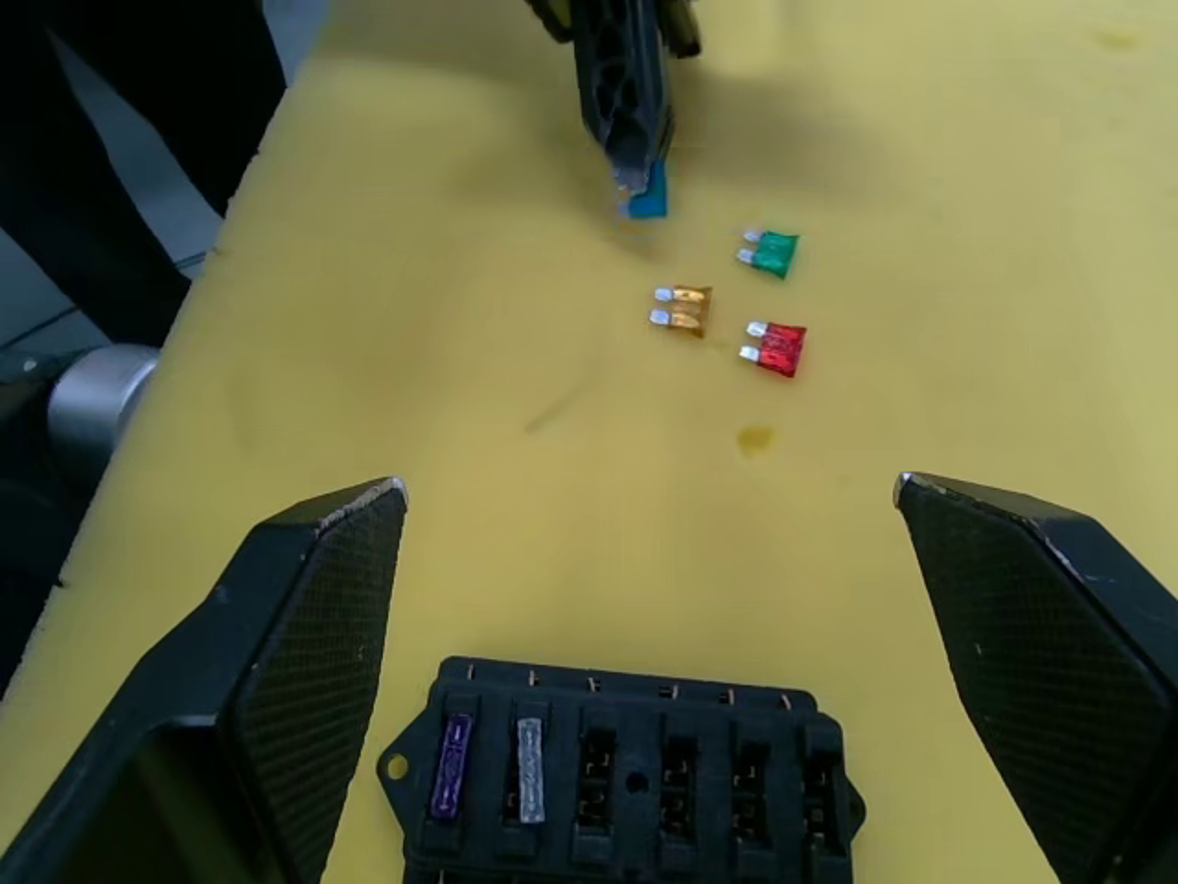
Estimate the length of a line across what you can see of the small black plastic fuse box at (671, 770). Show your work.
True size: about 10.4 cm
Opposite edges: (378, 770), (843, 770)
Size in pixels = 843 - 378 = 465 px
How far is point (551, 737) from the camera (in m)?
0.151
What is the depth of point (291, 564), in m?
0.069
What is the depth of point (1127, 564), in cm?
6.9
